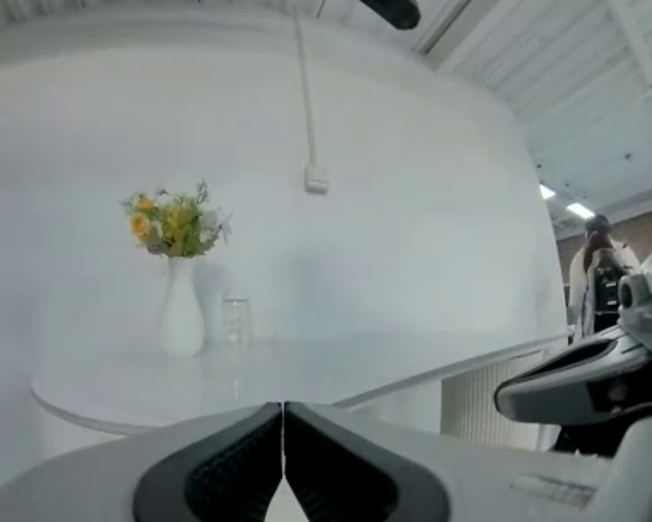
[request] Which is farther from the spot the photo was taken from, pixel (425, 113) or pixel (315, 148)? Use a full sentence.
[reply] Between pixel (425, 113) and pixel (315, 148), the object deeper in the scene is pixel (425, 113).
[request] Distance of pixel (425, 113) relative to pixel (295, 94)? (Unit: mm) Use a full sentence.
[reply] Between pixel (295, 94) and pixel (425, 113), the distance is 806 millimeters.
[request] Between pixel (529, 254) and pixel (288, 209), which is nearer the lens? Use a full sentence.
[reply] Between pixel (288, 209) and pixel (529, 254), the one that comes first in depth is pixel (288, 209).
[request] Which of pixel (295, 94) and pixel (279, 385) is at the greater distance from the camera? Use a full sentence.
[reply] Of the two, pixel (295, 94) and pixel (279, 385), the farther is pixel (295, 94).
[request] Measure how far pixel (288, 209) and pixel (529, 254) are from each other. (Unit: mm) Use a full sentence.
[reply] The 3D distance between pixel (288, 209) and pixel (529, 254) comes to 1615 millimeters.
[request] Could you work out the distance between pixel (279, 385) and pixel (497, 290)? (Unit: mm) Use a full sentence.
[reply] Measured in 3D, the distance from pixel (279, 385) to pixel (497, 290) is 1414 millimeters.
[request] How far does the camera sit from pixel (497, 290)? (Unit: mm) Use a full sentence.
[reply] Seen from the camera, pixel (497, 290) lies at a depth of 1292 millimeters.
